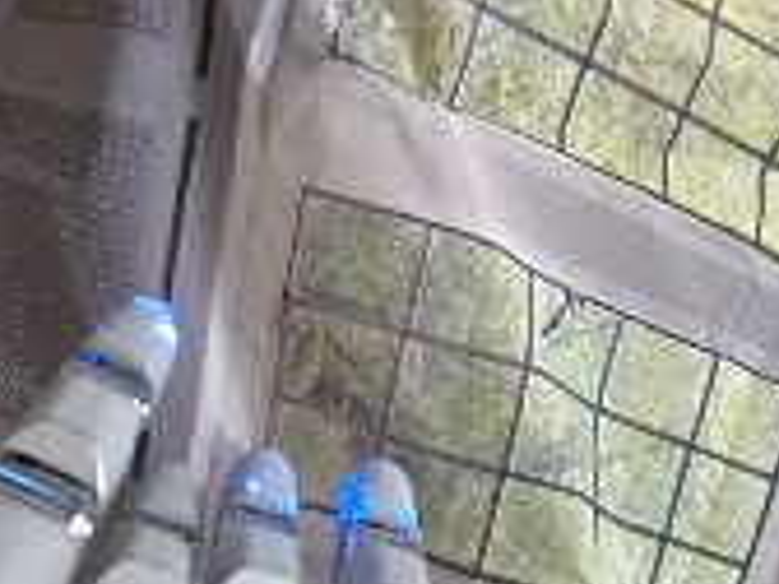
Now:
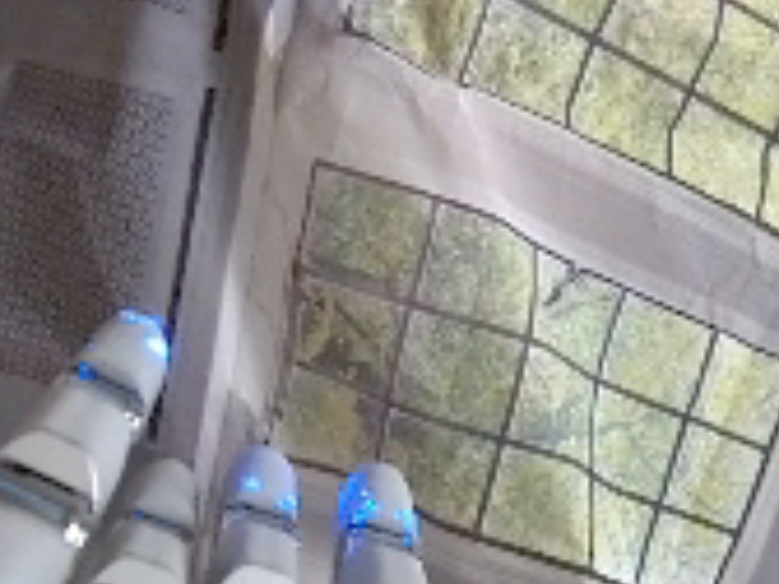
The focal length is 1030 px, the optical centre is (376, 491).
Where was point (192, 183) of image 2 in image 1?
[176, 212]
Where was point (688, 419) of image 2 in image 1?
[692, 448]
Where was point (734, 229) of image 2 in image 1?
[732, 252]
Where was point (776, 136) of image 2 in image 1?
[772, 159]
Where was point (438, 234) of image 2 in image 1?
[431, 261]
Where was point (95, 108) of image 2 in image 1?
[74, 139]
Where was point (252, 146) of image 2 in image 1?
[238, 174]
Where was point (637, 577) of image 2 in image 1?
out of view
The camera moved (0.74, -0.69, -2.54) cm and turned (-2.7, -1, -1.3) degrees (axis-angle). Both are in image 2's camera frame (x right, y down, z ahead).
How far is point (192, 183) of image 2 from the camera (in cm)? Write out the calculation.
In image 1: (176, 212)
Lens distortion: small, but non-square pixels can throw off triangulation
Estimated depth: about 57.4 cm
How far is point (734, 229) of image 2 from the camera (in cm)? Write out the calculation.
In image 1: (732, 252)
Lens distortion: small, but non-square pixels can throw off triangulation
Estimated depth: about 63.1 cm
